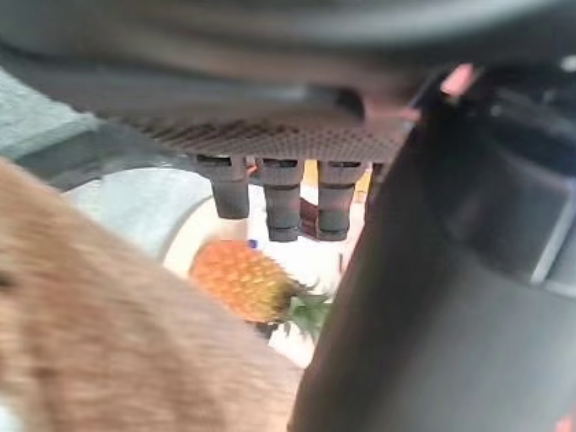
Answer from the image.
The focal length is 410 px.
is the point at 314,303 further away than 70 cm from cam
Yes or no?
no
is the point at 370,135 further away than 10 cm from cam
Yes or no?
no
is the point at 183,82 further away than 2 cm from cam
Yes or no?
yes
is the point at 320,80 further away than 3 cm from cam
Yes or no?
yes
